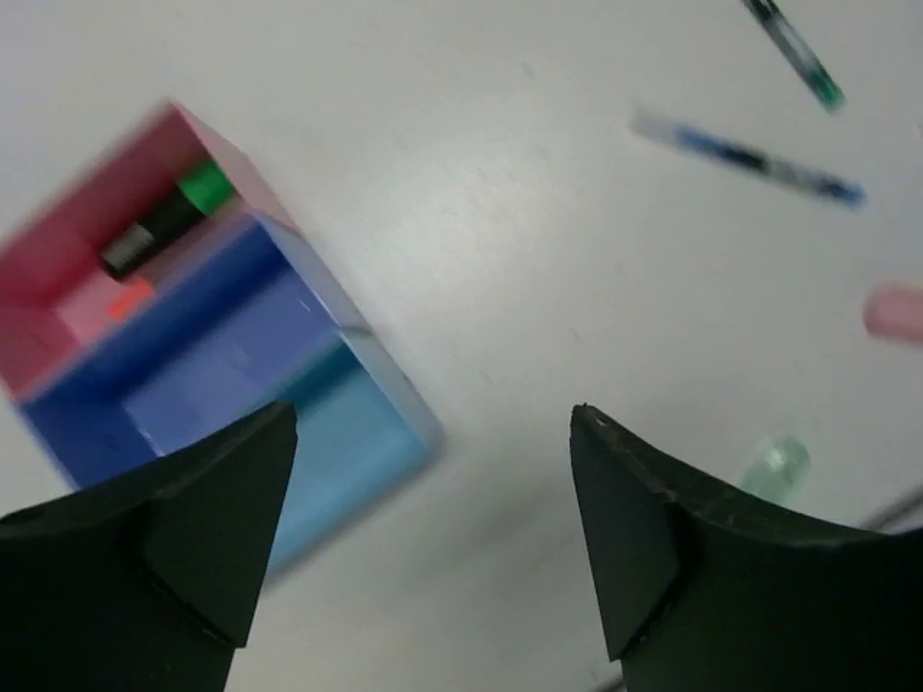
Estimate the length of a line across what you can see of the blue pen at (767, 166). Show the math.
Actual span ≈ 14.4 cm
Endpoints: (632, 120), (864, 199)
Span in the image = sqrt((864 - 632)^2 + (199 - 120)^2) = 245 px
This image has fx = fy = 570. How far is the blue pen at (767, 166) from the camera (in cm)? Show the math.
Distance = focal length * actual span / span in the image = 570 * 14.4 / 245 = 33.5 cm
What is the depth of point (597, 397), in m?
0.347
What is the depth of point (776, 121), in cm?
33.5
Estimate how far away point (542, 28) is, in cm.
34.3
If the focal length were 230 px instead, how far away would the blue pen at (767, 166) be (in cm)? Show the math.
Distance = focal length * actual span / span in the image = 230 * 14.4 / 245 = 13.5 cm
